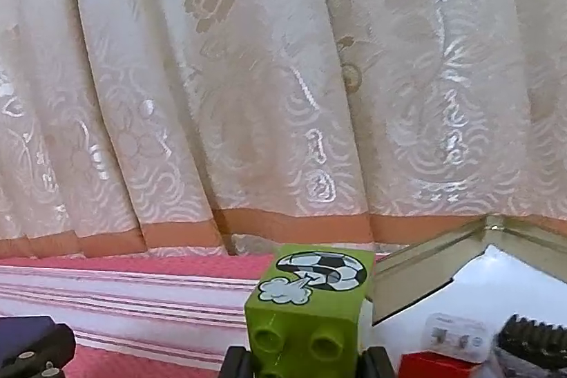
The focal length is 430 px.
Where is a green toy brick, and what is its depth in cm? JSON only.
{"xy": [307, 320], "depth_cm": 11.1}
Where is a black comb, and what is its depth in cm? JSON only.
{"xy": [561, 347], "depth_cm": 17.9}
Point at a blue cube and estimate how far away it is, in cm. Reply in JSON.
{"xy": [19, 330], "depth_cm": 17.3}
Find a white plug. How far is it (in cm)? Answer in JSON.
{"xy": [454, 341], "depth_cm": 20.6}
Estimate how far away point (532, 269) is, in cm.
30.7
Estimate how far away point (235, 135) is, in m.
0.39
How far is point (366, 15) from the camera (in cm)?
31.9
